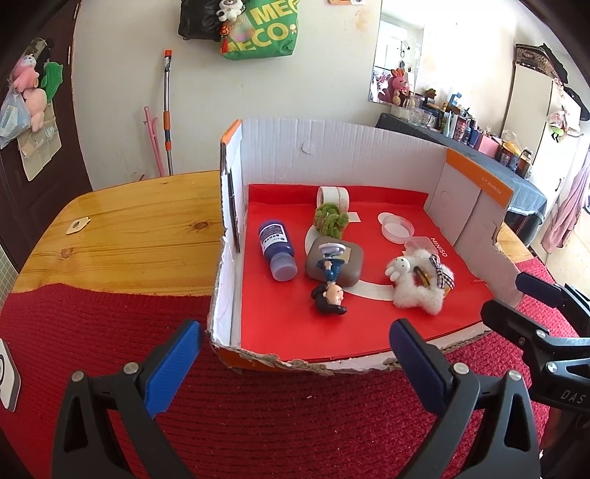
What distance is the wooden table at (129, 228) from the camera at? Report lengths in centimeters.
=> 24.0 centimeters
What distance is the brown case at (351, 272) from the camera at? Report lengths in centimeters.
=> 17.9 centimeters
What distance is the tape roll at (334, 197) from the camera at? Report lengths in centimeters.
=> 23.9 centimeters
What distance is the open cardboard box at (332, 147) from the camera at? Report lengths in centimeters.
=> 24.1 centimeters
What distance is the blue bottle at (277, 251) from the camera at? Report lengths in centimeters.
=> 18.6 centimeters
What distance is the red knitted cloth at (258, 424) from the camera at? Report lengths in centimeters.
=> 11.0 centimeters
How far off is the spot at pixel (260, 373) from whoever took this picture? Report lengths in centimeters.
=> 13.5 centimeters
